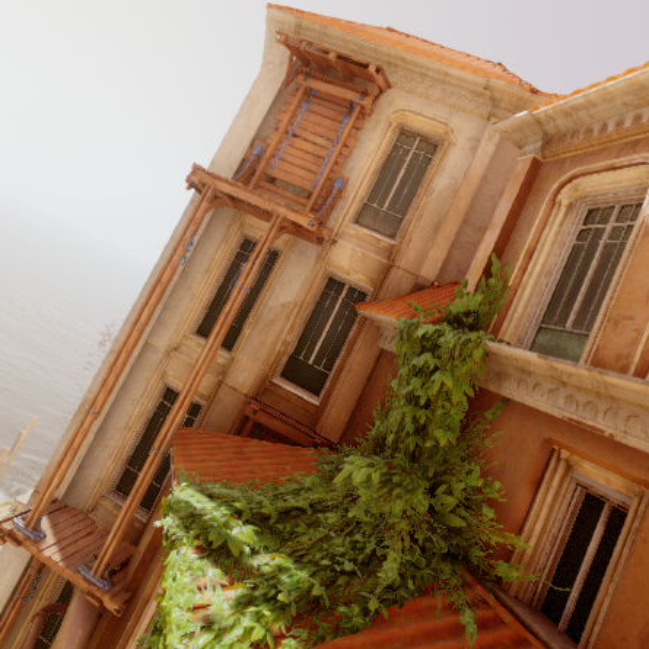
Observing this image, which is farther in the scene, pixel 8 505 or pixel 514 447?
pixel 8 505

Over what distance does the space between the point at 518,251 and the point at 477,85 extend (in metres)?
4.79

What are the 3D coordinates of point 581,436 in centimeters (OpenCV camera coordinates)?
(279, 119, 538)

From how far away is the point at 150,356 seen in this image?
10.4 metres

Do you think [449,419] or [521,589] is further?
[449,419]

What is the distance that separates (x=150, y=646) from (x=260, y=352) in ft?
16.9

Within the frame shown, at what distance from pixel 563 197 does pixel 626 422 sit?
12.1ft

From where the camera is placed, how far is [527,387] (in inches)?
238

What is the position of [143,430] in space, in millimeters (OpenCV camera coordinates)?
(-4097, 2338, 10720)

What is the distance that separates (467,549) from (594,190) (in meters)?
5.17

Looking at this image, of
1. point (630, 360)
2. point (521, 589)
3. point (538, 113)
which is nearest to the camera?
point (630, 360)

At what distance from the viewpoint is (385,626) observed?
16.2 feet

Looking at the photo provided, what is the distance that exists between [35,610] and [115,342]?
18.9 ft

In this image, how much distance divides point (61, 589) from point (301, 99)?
39.9ft

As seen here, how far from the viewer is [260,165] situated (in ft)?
33.6

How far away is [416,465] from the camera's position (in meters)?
7.06

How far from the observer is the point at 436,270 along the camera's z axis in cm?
977

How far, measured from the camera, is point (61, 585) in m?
10.6

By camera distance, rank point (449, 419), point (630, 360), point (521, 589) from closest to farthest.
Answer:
point (630, 360) → point (521, 589) → point (449, 419)

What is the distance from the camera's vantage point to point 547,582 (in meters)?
5.16

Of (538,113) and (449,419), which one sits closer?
(449,419)

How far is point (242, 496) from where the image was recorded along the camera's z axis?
688 centimetres

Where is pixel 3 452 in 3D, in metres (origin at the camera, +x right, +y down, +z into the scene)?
(-24.21, 9.46, 35.58)
